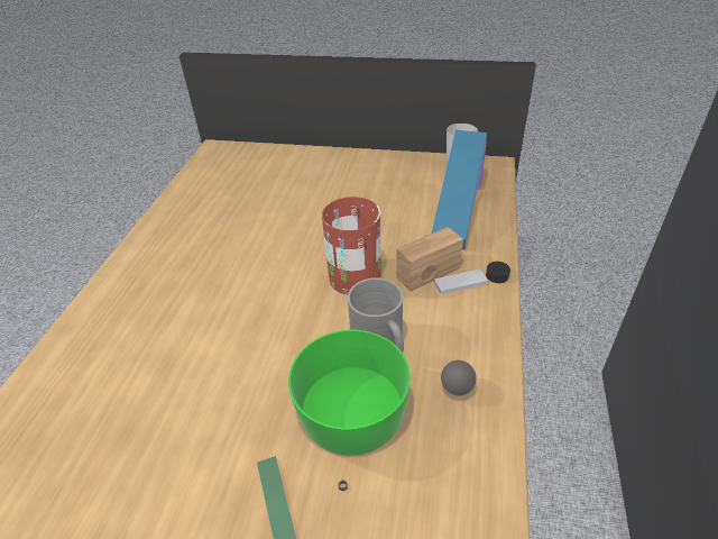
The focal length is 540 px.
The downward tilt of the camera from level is 42°.
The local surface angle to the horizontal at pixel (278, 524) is 0°.
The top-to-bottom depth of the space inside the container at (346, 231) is 11.4 cm.
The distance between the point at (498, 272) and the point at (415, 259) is 13.5 cm.
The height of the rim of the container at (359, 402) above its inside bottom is 6.3 cm.
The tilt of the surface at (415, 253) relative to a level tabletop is 2°.
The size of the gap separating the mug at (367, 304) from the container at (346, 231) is 5.5 cm.
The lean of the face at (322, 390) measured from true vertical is 90°.
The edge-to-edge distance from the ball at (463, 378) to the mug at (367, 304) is 5.3 cm.
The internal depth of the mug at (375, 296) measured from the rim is 8.0 cm.
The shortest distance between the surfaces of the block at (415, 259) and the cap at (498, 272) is 4.0 cm.
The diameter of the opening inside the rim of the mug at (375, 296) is 6.5 cm.
